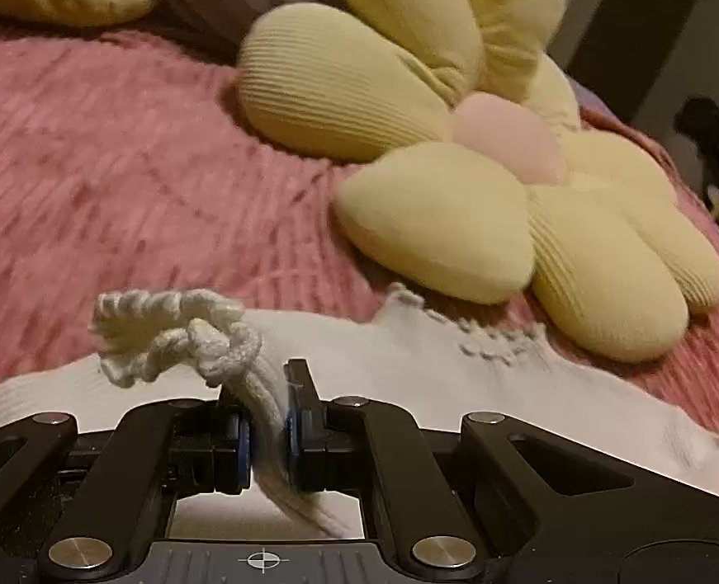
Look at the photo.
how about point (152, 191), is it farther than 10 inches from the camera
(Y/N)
Y.
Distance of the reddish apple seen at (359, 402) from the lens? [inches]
Not in the image.
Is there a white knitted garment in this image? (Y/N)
Y.
